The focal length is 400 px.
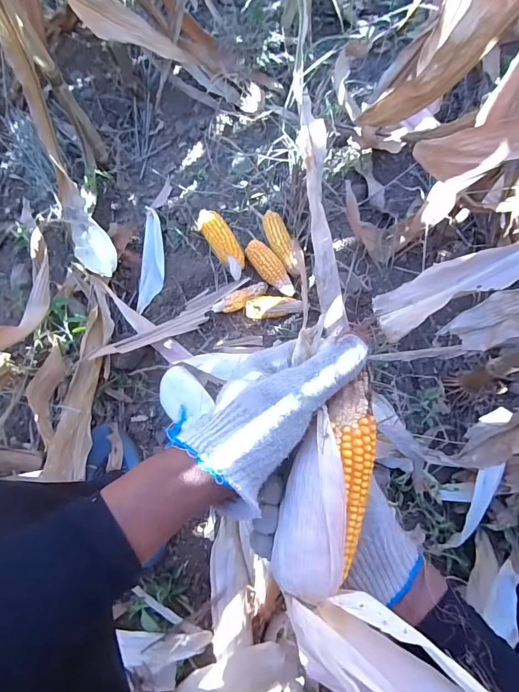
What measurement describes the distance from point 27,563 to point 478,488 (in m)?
0.648

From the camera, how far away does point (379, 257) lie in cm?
79.8

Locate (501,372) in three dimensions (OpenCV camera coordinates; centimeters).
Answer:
(38.1, 4.2, 63.3)

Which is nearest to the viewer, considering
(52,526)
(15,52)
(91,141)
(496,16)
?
(52,526)

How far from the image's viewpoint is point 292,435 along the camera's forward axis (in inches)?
9.95

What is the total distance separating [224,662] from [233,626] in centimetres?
4.1

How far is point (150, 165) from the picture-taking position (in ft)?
3.179

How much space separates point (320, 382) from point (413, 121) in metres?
0.762

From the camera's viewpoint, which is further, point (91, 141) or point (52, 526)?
point (91, 141)

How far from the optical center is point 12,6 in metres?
0.615

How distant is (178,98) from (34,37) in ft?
1.360

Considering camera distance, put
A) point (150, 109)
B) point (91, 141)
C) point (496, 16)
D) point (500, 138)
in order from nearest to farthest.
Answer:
point (500, 138), point (496, 16), point (91, 141), point (150, 109)

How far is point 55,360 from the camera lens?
74.4cm

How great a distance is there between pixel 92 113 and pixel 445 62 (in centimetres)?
92.0

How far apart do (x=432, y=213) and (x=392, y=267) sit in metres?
0.142

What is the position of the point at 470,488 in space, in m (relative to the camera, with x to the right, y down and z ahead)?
(0.337, 0.228, 0.641)

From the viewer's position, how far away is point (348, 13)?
3.405 feet

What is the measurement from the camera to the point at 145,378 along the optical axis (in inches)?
29.61

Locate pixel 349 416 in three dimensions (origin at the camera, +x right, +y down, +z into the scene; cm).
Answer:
(6.1, 4.8, 27.0)

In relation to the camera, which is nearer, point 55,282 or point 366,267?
point 366,267

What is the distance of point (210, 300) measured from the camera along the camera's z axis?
779mm

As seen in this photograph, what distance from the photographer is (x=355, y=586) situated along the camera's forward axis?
0.912 feet

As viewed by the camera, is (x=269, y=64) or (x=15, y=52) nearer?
(x=15, y=52)
